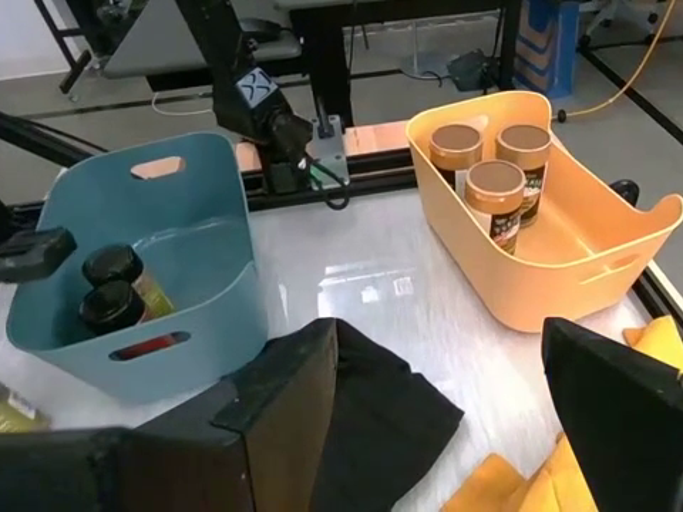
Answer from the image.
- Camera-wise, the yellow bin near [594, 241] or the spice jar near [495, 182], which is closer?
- The spice jar is nearer the lens.
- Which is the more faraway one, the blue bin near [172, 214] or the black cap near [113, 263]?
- Farther: the blue bin
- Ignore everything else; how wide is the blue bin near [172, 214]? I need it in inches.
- Close to 9.3 inches.
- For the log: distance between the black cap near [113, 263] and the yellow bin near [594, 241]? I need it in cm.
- Close to 48.1 centimeters.
